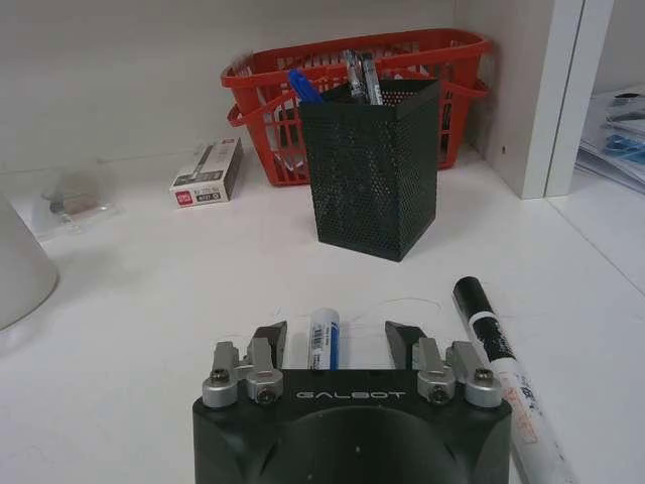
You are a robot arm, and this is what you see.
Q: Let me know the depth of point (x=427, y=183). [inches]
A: 11.2
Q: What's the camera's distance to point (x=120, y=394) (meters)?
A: 0.210
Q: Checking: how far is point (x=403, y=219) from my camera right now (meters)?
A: 0.265
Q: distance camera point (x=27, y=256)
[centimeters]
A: 27.9
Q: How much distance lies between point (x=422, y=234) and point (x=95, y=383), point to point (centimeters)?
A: 23.7
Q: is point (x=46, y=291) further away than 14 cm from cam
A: Yep.
